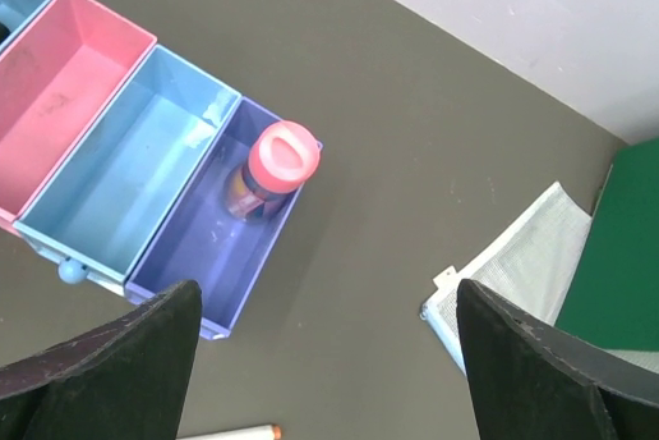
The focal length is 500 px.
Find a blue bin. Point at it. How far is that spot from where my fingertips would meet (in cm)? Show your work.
Where the fingertips would meet: at (328, 289), depth ~ 14.9 cm
Blue bin: at (95, 216), depth ~ 39.1 cm
Ahead = object depth - fingertip depth = 39.1 - 14.9 = 24.2 cm
Right of the fingertips ~ -18.9 cm
Down from the fingertips ~ -2.4 cm
Total distance = sqrt(ahead**2 + right**2 + down**2) = sqrt(24.2**2 + (-18.9)**2 + (-2.4)**2) = 30.8 cm
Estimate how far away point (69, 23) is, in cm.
38.7
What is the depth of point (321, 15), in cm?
52.5
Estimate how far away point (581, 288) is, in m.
0.501
